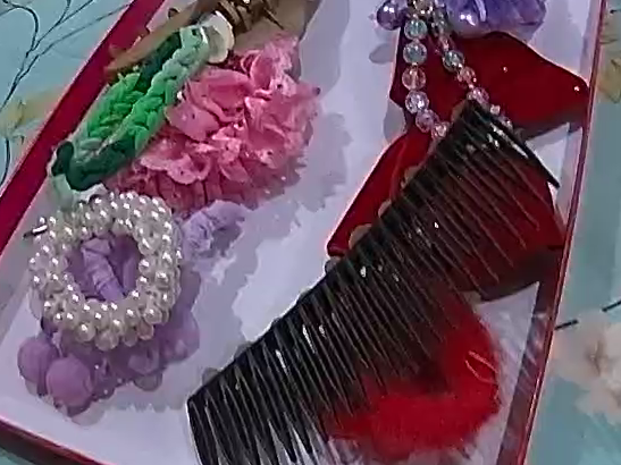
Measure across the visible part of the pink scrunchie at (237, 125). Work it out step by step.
Actual size ≈ 4.8 cm
Opposite edges: (181, 94), (284, 174)
Size in pixels = √((284 - 181)² + (174 - 94)²) = 130 px
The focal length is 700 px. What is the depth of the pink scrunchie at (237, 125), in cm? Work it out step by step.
Distance from the camera = focal length · actual size / size in pixels = 700 · 4.8 / 130 = 25.8 cm
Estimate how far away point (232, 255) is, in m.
0.25
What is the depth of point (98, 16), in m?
0.35
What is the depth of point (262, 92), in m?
0.25
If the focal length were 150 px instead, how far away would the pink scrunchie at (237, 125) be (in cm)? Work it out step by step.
Distance from the camera = focal length · actual size / size in pixels = 150 · 4.8 / 130 = 5.5 cm
